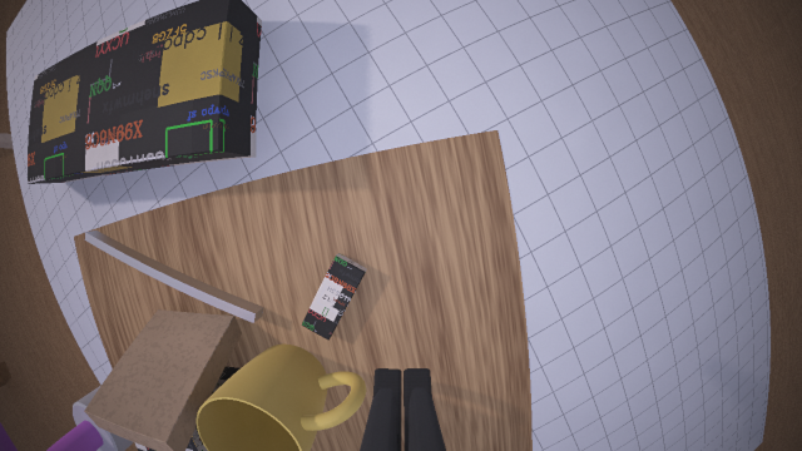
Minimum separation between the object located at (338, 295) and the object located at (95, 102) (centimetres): 9.3 centimetres
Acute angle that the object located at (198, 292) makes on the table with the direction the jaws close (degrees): 17 degrees
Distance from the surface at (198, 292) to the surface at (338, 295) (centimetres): 11.4 centimetres
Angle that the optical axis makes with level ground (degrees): 83 degrees
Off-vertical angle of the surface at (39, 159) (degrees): 90 degrees
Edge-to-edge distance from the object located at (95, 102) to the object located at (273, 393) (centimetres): 13.9 centimetres
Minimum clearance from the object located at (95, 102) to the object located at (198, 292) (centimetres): 5.2 centimetres
